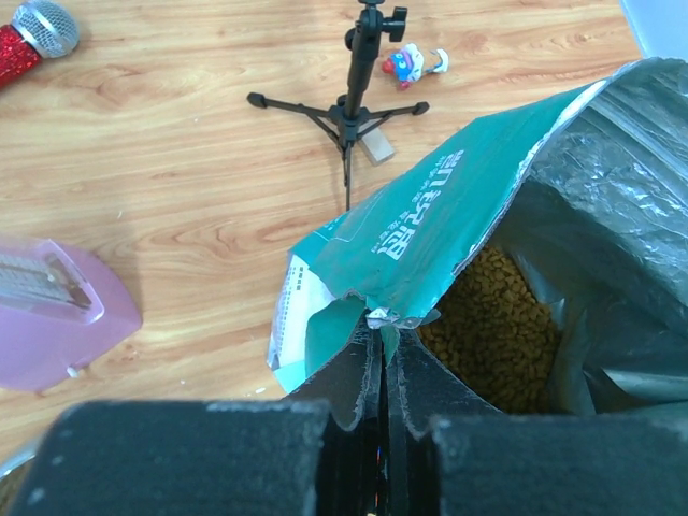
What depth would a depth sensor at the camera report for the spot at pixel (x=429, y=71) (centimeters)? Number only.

53.9

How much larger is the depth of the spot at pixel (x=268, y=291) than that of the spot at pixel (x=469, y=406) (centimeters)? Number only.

39.6

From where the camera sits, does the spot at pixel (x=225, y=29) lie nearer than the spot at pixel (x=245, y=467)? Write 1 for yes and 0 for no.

0

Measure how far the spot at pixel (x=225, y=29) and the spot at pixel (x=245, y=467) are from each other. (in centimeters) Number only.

59.2

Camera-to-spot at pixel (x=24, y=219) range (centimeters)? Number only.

46.2

